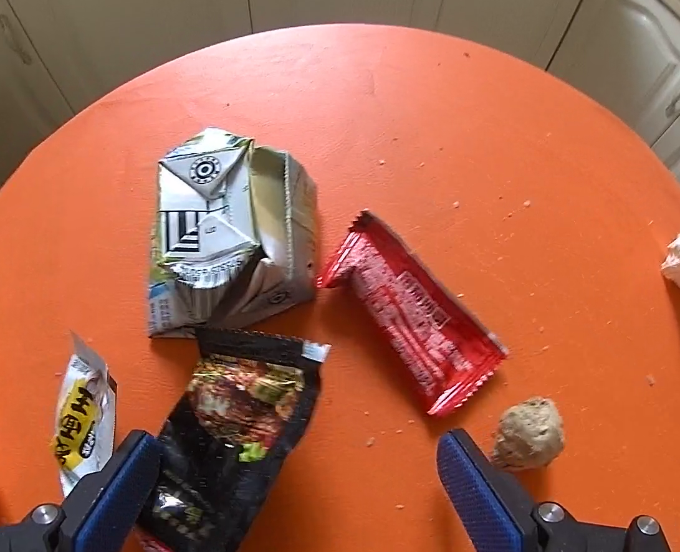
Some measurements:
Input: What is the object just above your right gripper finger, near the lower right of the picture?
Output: It is a small, rough, beige crumpled lump.
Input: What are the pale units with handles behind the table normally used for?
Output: storing household things
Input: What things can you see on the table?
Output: crushed carton, food packets, beige lump, crumbs
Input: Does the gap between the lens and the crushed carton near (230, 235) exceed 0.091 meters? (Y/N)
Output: Y.
